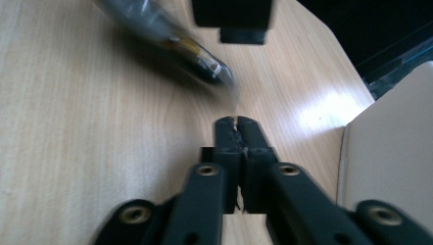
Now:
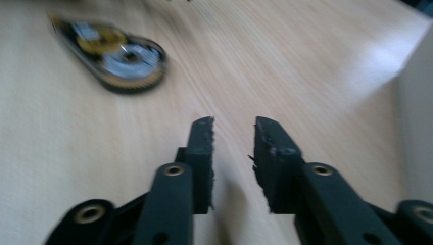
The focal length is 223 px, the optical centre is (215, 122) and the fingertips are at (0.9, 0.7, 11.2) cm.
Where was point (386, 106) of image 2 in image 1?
[334, 147]
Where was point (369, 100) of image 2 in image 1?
[324, 136]
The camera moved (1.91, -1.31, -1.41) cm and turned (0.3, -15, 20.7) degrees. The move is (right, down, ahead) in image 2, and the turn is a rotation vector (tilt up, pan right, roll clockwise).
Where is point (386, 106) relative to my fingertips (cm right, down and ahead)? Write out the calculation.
Same point in image 1: (334, 147)
Lens distortion: small
Without the rotation = (334, 147) rotated by (-0.3, 15, -20.7) degrees = (424, 89)
Parallax in x = 424 - 386 = 38 px
Pixels from centre = 424 - 215 = 209 px
Depth = (focal length · move right - pixels from centre · move ahead) / parallax = (223 · 1.91 - 209 · (-1.41)) / 38 = (425.93 - (-294.69)) / 38 = 720.62 / 38 = 19.0 cm
Right of the camera = (x - centre x) · depth / focal length = (386 - 215) · 19.0 / 223 = 14.6 cm
Down from the camera = (y - centre y) · depth / focal length = (106 - 122) · 19.0 / 223 = -1.4 cm
Offset = (right, down, depth) - fingertips = (14.6, -1.4, 19.0) - (0.9, 0.7, 11.2) = (13.7, -2.1, 7.8) cm
Would the fingertips close on that exact spot? no
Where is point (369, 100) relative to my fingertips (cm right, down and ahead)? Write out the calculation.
Same point in image 1: (324, 136)
Lens distortion: small
Without the rotation = (324, 136) rotated by (-0.3, 15, -20.7) degrees = (405, 81)
Parallax in x = 405 - 369 = 36 px
Pixels from centre = 405 - 215 = 190 px
Depth = (focal length · move right - pixels from centre · move ahead) / parallax = (223 · 1.91 - 190 · (-1.41)) / 36 = (425.93 - (-267.9)) / 36 = 693.83 / 36 = 19.3 cm
Right of the camera = (x - centre x) · depth / focal length = (369 - 215) · 19.3 / 223 = 13.3 cm
Down from the camera = (y - centre y) · depth / focal length = (100 - 122) · 19.3 / 223 = -1.9 cm
Offset = (right, down, depth) - fingertips = (13.3, -1.9, 19.3) - (0.9, 0.7, 11.2) = (12.4, -2.6, 8.1) cm
Would the fingertips close on that exact spot? no
